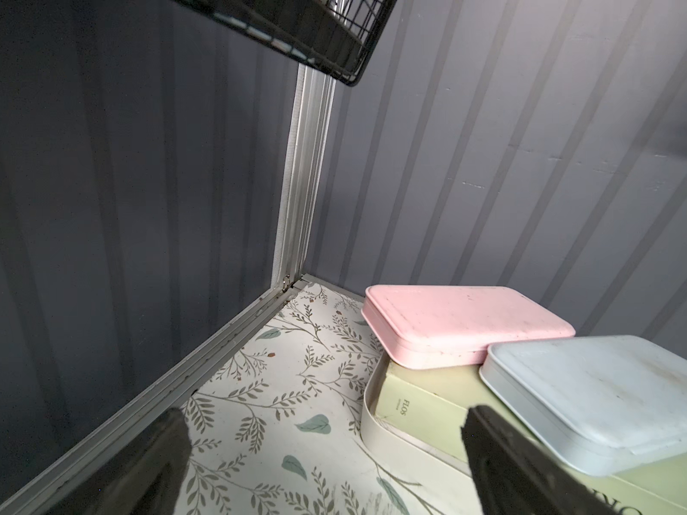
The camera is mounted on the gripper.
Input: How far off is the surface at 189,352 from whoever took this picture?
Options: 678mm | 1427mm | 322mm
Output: 322mm
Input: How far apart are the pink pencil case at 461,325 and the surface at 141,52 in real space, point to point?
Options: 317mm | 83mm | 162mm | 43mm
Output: 317mm
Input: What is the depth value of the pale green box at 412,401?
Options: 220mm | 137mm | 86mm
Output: 220mm
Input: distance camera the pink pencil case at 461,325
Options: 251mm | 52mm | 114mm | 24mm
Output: 251mm
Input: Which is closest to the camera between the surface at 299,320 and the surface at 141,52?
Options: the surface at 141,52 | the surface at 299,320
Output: the surface at 141,52
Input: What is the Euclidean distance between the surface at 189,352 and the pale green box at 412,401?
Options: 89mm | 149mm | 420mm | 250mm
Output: 250mm
